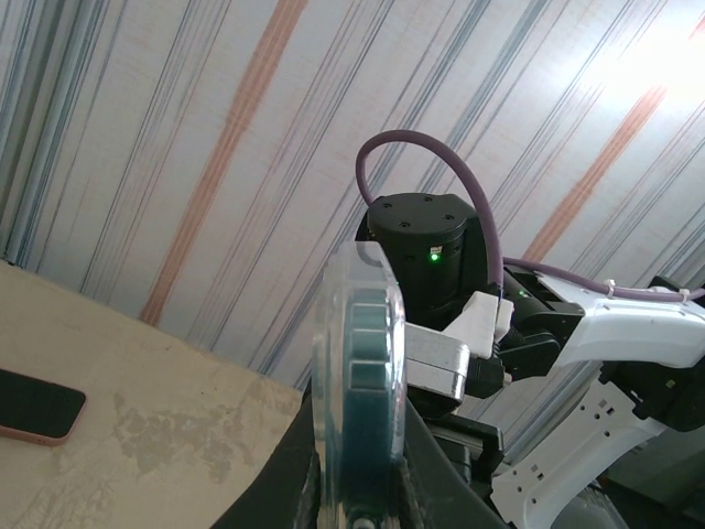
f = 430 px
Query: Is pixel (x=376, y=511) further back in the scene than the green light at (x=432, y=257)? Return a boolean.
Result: false
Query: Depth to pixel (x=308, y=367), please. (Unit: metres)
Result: 0.795 m
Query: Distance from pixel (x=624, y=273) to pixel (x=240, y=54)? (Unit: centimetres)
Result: 72.7 cm
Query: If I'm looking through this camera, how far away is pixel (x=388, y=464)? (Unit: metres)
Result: 0.073 m
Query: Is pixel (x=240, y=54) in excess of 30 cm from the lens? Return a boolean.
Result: true
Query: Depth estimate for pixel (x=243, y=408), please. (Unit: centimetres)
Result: 63.0 cm
